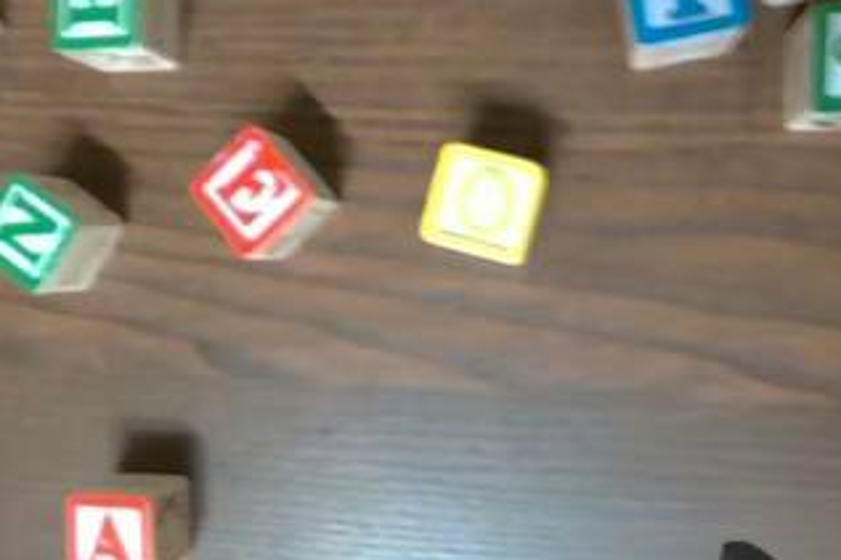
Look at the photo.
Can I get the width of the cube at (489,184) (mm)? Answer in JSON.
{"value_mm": 32}
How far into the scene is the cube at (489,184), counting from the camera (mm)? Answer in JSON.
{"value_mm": 249}
